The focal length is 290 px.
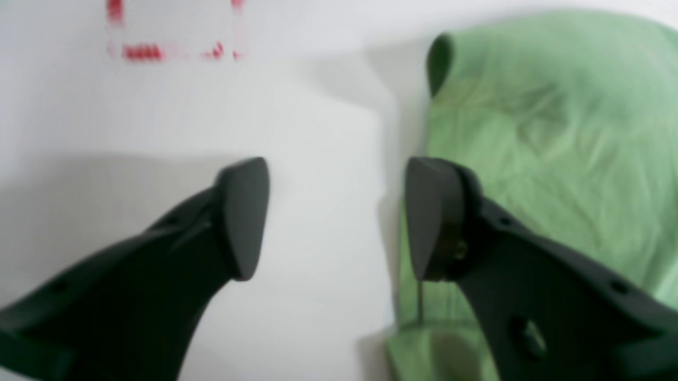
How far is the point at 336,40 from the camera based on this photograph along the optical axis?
16.7cm

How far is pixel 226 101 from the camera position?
0.555ft

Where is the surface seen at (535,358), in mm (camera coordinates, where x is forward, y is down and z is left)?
(65, 38, -44)

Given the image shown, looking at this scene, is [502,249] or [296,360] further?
[296,360]

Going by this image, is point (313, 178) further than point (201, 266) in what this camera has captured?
Yes

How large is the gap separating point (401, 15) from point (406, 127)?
0.07 m

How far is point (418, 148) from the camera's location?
165 mm

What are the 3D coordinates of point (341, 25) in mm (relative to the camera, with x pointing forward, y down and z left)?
(167, -98, 2)

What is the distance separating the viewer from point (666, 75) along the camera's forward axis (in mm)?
162

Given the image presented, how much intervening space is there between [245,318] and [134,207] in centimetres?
9.3

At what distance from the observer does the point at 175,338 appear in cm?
7.0

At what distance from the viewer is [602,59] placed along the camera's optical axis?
162 millimetres

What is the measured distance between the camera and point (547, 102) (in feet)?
0.53

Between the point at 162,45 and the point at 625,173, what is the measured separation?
28.1 centimetres

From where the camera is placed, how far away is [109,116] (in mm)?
171

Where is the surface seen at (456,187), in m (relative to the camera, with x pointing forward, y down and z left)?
(0.080, -0.002, -0.031)

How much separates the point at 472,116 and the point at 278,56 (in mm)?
117

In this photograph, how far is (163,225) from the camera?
0.244 feet

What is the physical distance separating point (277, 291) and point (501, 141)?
0.16 metres

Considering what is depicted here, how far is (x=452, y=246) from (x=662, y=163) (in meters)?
0.18

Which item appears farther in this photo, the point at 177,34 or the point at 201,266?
the point at 177,34
